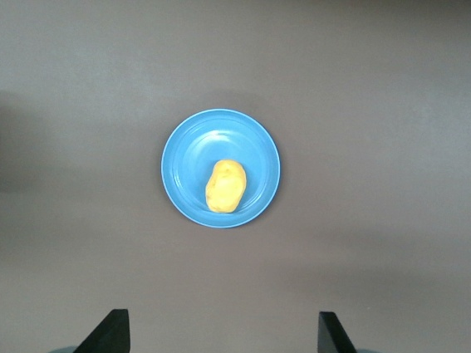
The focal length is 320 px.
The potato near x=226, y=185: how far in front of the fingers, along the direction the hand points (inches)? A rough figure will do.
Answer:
For the fingertips to be even with the potato near x=226, y=185, the arm must advance 14 in.
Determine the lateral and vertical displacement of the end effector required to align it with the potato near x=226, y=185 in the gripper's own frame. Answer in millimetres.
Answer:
To center the potato near x=226, y=185 on the tool axis, the gripper moves 20 mm to the left and 43 mm up.
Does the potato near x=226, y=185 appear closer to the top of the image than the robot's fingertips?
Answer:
Yes.
